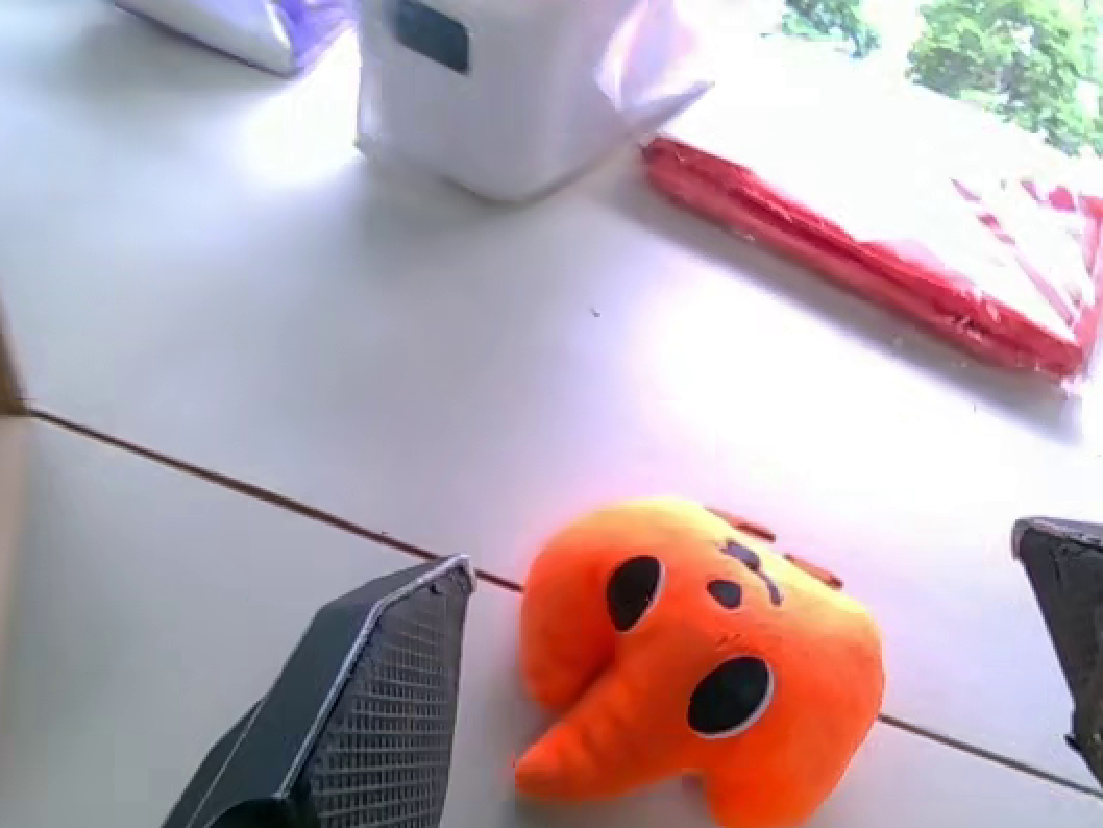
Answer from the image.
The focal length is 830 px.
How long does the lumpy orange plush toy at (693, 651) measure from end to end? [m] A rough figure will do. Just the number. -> 0.08
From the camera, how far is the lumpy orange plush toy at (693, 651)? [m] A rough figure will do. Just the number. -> 0.17
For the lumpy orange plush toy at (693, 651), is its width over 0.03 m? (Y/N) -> Y
